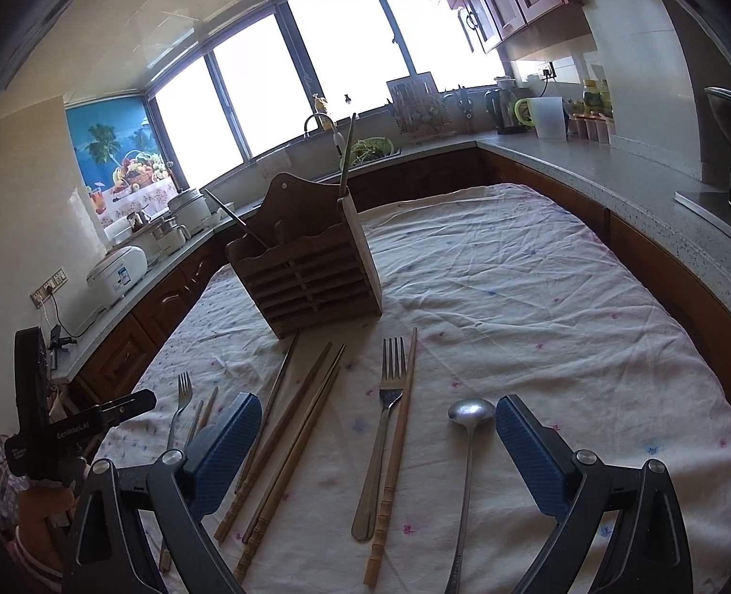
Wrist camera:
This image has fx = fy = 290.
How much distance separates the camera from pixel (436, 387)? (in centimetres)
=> Around 23.0 cm.
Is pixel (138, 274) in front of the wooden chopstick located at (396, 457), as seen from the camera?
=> No
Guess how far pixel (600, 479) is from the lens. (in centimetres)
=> Roughly 4.6 cm.
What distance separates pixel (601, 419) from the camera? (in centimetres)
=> Close to 14.2 cm.
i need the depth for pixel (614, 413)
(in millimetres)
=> Approximately 139 mm.
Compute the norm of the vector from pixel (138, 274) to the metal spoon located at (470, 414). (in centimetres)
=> Just about 159.7 cm.
